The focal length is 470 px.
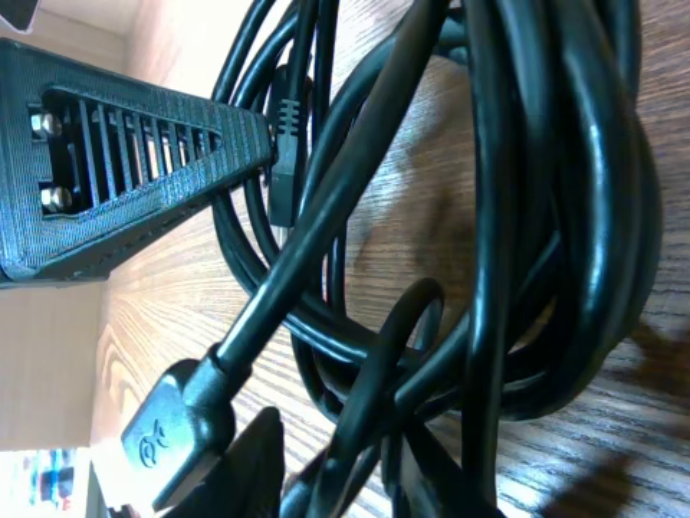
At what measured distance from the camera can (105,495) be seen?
0.65 meters

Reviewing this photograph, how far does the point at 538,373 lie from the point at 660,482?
35mm

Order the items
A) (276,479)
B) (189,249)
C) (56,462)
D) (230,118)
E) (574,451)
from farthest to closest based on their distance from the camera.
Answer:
1. (56,462)
2. (189,249)
3. (230,118)
4. (574,451)
5. (276,479)

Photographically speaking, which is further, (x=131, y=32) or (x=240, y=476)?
(x=131, y=32)

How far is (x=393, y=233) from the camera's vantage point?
0.16 metres

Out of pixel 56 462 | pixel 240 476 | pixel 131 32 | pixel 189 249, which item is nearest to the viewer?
pixel 240 476

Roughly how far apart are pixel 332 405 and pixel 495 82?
9.0cm

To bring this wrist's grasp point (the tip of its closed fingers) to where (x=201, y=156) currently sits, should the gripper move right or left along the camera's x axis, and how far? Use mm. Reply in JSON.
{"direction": "left", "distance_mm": 41}

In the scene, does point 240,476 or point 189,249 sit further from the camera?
point 189,249

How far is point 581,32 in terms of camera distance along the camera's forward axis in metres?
0.07

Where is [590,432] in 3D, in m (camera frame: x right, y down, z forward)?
(0.054, 0.038, 0.102)

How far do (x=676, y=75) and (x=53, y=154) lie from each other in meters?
0.15

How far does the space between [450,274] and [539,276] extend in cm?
5.9

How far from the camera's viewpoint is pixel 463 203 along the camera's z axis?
138 mm

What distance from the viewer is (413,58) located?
78mm

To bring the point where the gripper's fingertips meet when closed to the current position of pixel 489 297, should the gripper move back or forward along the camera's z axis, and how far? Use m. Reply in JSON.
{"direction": "back", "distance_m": 0.019}

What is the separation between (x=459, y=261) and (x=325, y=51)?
0.07 metres

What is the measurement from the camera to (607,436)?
0.325 feet

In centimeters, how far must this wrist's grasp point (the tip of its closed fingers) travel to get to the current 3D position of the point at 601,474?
5.7

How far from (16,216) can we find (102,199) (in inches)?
0.82

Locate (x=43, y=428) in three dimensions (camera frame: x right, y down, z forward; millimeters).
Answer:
(-527, 295, 801)

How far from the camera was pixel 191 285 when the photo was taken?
36.7 cm

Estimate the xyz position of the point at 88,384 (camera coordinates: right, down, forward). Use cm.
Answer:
(-47.1, 23.0, 84.3)

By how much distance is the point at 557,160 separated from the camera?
0.242 ft

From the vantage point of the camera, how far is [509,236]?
0.244 ft

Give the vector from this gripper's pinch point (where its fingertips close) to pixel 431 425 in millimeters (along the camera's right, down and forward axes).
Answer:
(28, 16, 46)

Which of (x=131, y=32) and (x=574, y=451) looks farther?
(x=131, y=32)
